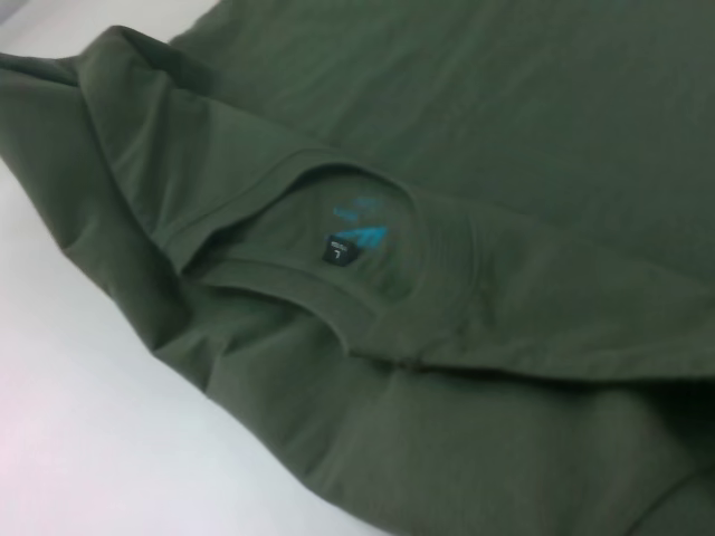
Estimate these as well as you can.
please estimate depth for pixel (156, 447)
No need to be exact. 32 centimetres
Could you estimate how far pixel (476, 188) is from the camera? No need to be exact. 34 centimetres
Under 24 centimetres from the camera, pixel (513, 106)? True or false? false
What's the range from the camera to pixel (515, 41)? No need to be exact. 39 centimetres
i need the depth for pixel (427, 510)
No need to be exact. 24 centimetres
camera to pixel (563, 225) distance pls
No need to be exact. 30 centimetres
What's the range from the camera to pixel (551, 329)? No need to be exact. 27 centimetres
